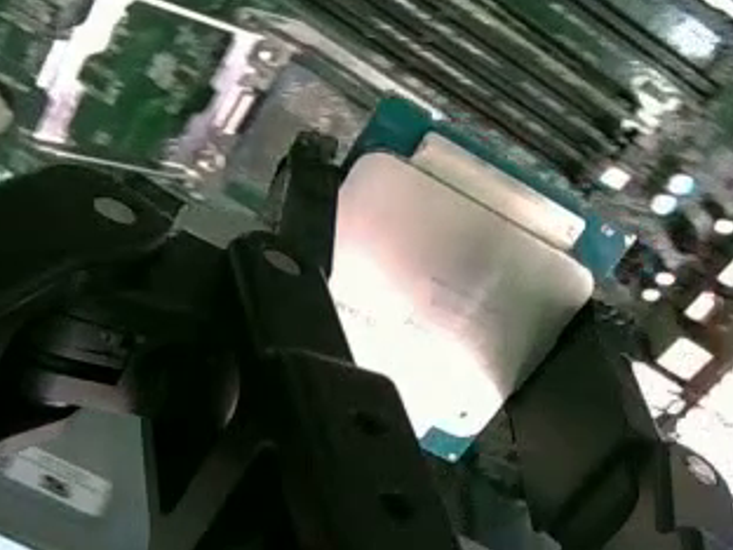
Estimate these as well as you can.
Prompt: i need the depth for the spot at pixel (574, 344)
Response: 14.7 centimetres

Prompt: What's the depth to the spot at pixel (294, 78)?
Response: 33.2 centimetres

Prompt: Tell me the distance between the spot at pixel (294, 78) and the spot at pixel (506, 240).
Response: 20.1 centimetres

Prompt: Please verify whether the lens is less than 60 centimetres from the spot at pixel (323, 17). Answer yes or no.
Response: yes

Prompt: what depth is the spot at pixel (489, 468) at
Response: 40.8 centimetres

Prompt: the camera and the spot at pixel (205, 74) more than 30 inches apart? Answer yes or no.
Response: no

